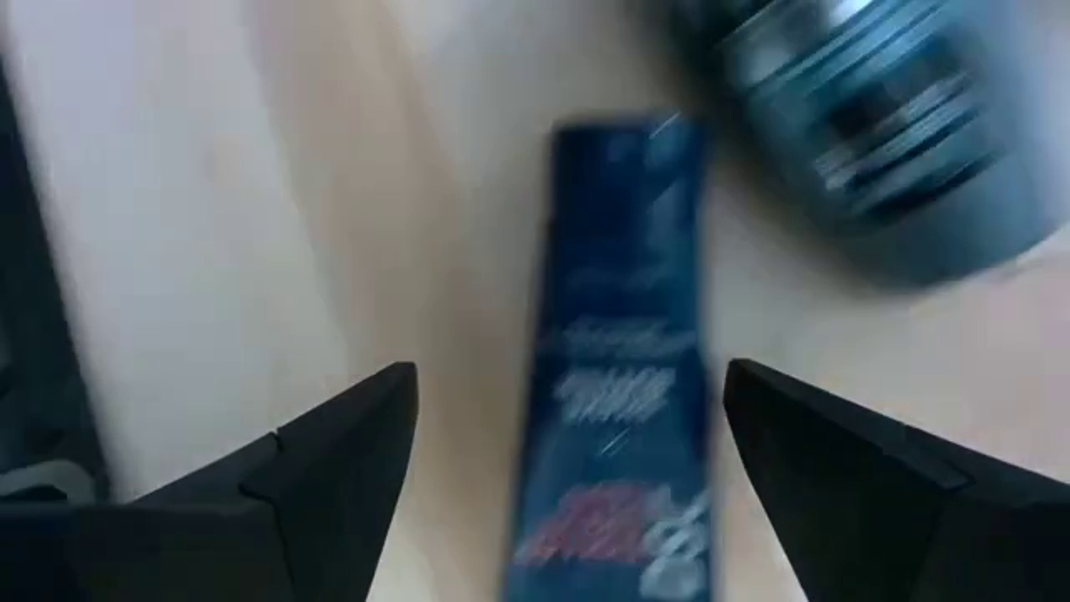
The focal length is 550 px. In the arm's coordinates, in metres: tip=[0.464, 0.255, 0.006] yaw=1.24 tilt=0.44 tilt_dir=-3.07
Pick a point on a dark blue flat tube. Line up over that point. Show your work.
Dark blue flat tube: pixel (619, 452)
Spot straight below the gripper: (585, 391)
Gap right in the image: about 0.007 m
Gap up in the image: about -0.010 m
Image right, in the arm's axes = (cos(yaw), sin(yaw)) = (cos(1.24), sin(1.24)) = (0.325, 0.946)
Image up, in the arm's axes = (-sin(yaw), cos(yaw)) = (-0.946, 0.325)
Move = gap right * image right + gap up * image up = 0.007 * (0.325, 0.946) + (-0.010) * (-0.946, 0.325) = (0.012, 0.003) m
Target = tip + move = (0.464, 0.255) + (0.012, 0.003) = (0.476, 0.258) m
Length of the move = sqrt(0.012^2 + 0.003^2) = 0.012 m
Lined up to begin with (within 0.02 m)? 0.012 < 0.02, so yes
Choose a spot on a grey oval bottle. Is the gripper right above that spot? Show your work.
Grey oval bottle: pixel (871, 134)
Spot straight below the gripper: (585, 391)
Gap right in the image: about 0.046 m
Gap up in the image: about 0.043 m
Image right, in the arm's axes = (cos(yaw), sin(yaw)) = (cos(1.24), sin(1.24)) = (0.325, 0.946)
Image up, in the arm's axes = (-sin(yaw), cos(yaw)) = (-0.946, 0.325)
Move = gap right * image right + gap up * image up = 0.046 * (0.325, 0.946) + 0.043 * (-0.946, 0.325) = (-0.026, 0.057) m
Target = tip + move = (0.464, 0.255) + (-0.026, 0.057) = (0.438, 0.312) m
Length of the move = sqrt((-0.026)^2 + 0.057^2) = 0.063 m
Lined up (within 0.02 m)? 0.063 >= 0.02, so no
